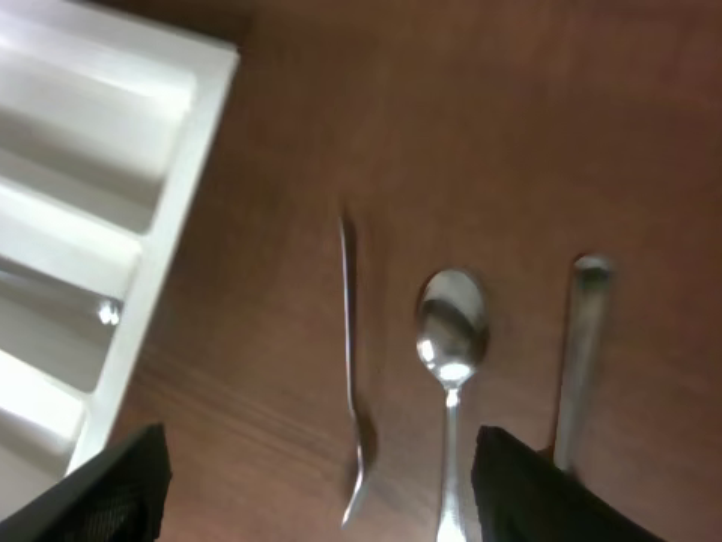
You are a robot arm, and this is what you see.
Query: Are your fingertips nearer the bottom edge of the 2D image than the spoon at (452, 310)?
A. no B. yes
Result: B
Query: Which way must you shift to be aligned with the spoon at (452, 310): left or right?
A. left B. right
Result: B
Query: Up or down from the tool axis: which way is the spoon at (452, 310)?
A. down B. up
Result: A
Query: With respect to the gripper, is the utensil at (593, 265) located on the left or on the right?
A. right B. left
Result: A
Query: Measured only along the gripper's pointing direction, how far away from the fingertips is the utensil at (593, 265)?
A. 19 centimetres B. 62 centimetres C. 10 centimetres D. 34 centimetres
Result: A
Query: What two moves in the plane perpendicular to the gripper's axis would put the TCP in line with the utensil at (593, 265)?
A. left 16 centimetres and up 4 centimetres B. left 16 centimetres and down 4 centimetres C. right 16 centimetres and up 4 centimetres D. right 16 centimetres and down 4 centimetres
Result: D
